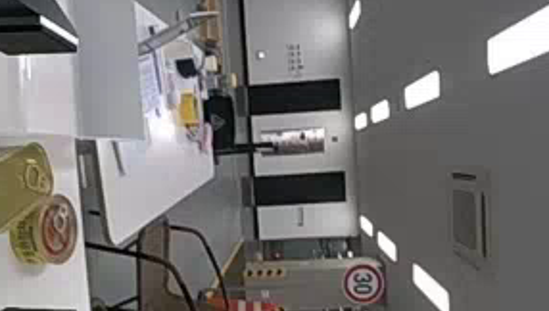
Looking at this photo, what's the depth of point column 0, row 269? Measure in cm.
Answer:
about 39.2 centimetres
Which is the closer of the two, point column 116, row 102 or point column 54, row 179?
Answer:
point column 54, row 179
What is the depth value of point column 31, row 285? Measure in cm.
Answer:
about 43.5 centimetres
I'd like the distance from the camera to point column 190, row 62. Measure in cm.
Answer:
about 145.9 centimetres
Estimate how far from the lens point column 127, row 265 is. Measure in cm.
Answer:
about 269.1 centimetres
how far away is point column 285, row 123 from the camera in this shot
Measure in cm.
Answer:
about 818.7 centimetres
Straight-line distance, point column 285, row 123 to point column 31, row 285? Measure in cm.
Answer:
about 780.2 centimetres
